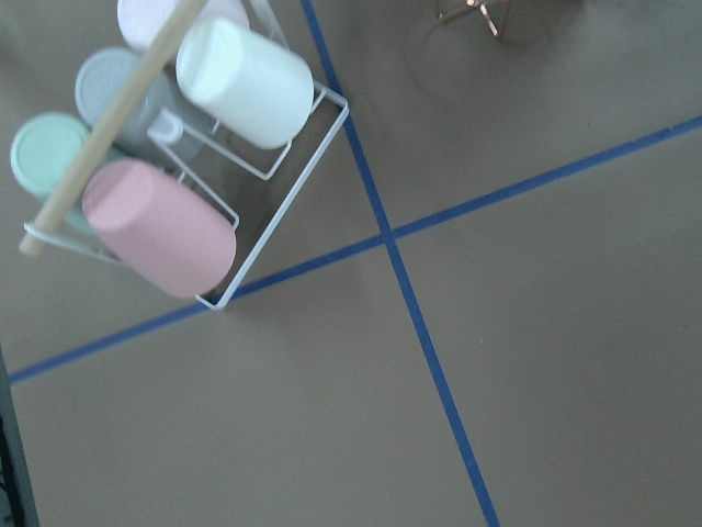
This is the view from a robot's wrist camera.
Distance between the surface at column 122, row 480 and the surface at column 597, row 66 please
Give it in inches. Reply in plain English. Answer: Best guess: 25.6 inches.
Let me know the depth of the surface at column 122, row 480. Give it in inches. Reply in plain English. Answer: Roughly 21.2 inches.
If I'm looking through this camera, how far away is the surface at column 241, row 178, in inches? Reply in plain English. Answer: Looks like 21.6 inches.
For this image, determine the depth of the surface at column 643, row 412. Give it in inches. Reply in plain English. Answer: 17.7 inches from the camera.
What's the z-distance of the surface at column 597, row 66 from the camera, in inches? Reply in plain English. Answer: Maybe 20.2 inches.
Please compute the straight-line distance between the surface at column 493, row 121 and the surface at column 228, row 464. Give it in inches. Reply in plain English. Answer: roughly 17.3 inches
